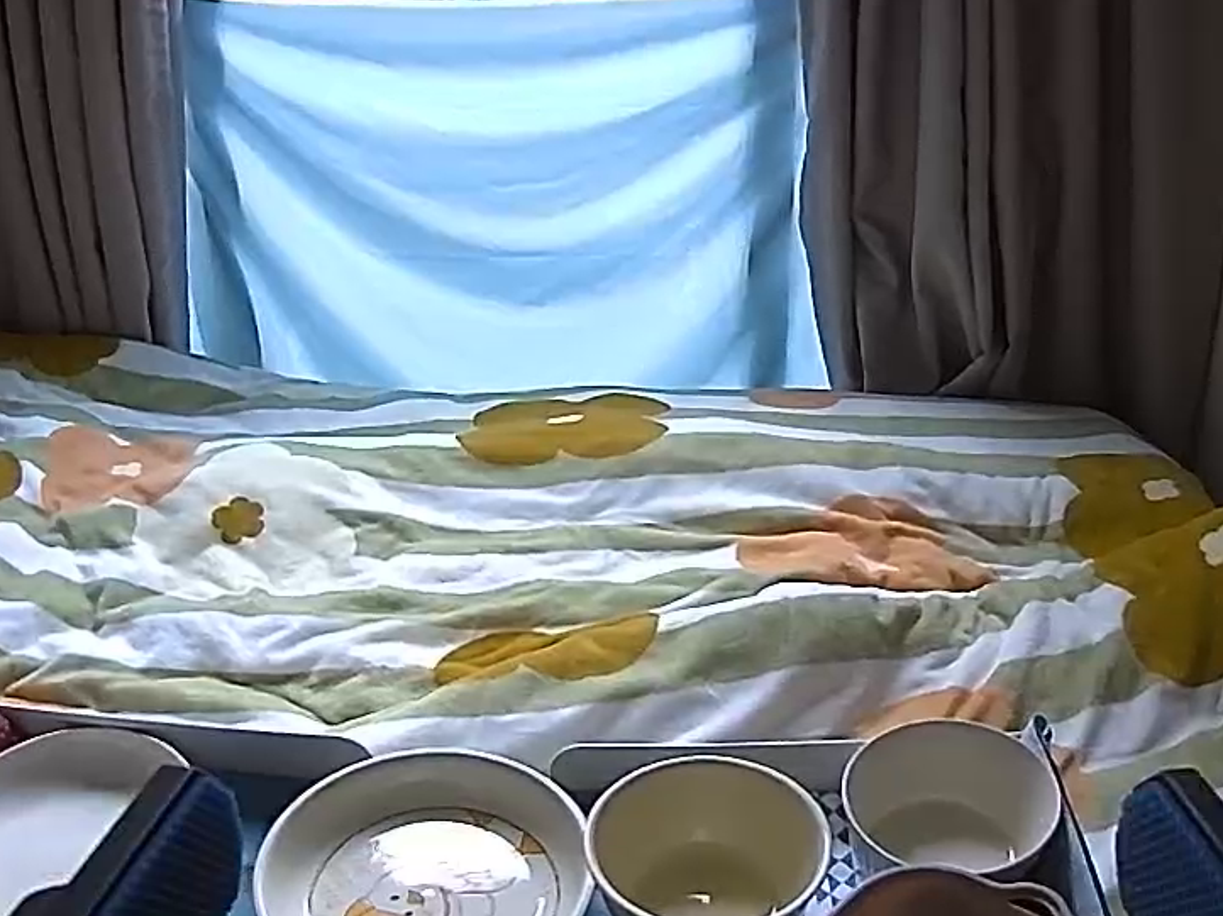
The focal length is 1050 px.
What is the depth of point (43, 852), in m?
0.491
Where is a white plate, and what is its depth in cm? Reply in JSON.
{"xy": [34, 832], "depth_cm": 50.4}
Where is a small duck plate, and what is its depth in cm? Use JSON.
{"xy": [420, 896], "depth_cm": 47.5}
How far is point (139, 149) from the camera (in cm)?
148.3
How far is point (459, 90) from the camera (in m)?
1.543
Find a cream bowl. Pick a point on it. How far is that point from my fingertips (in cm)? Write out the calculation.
Where the fingertips would meet: pixel (678, 773), depth ≈ 12.9 cm
Cream bowl: pixel (707, 857), depth ≈ 50.9 cm
Ahead = object depth - fingertip depth = 50.9 - 12.9 = 38.0 cm
Right of the fingertips ≈ 1.8 cm
Down from the fingertips ≈ 15.3 cm
Total distance = √(ahead² + right² + down²) = √(38.0² + 1.8² + 15.3²) = 41.0 cm
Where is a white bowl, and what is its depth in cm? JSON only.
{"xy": [951, 796], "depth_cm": 54.0}
